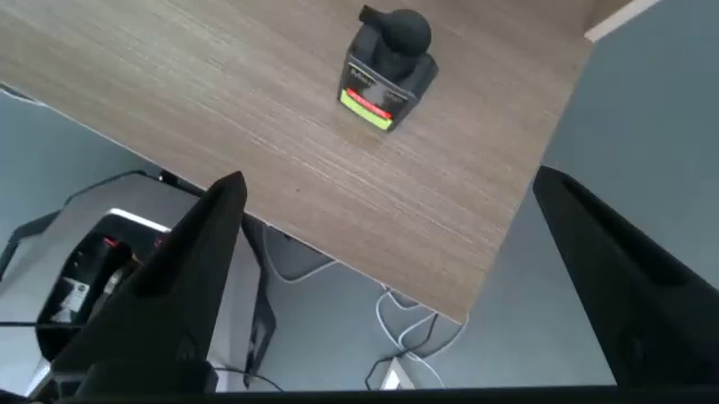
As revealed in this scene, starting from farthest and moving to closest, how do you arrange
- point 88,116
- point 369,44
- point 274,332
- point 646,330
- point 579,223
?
point 274,332
point 88,116
point 369,44
point 579,223
point 646,330

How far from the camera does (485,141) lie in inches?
14.87

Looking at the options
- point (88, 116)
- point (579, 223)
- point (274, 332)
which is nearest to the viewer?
point (579, 223)

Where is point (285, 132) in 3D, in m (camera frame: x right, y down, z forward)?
(-0.070, -0.063, 0.346)

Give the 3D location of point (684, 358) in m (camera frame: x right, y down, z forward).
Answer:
(0.059, 0.029, 0.065)

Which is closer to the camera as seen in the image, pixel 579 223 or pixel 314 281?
pixel 579 223

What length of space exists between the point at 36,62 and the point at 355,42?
29.1 cm

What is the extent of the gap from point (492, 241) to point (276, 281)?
0.797 m

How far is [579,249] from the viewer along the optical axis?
0.097 metres

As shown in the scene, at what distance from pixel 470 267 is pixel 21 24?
0.469 m

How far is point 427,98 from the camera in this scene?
14.58 inches

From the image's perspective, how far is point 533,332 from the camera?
116.6cm

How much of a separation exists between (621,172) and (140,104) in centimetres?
142.8

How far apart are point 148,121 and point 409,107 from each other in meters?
0.235

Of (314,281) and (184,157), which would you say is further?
(314,281)

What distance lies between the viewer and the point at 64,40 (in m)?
0.323

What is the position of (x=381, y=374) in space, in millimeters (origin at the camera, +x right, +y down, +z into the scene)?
(64, 514, 1062)

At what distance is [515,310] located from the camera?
1.165 m

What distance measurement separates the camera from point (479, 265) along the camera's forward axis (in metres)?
0.366

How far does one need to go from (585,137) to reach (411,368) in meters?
0.932

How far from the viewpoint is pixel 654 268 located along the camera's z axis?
79mm

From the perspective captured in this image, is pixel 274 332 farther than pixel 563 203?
Yes

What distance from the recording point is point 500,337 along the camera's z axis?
1.145 m
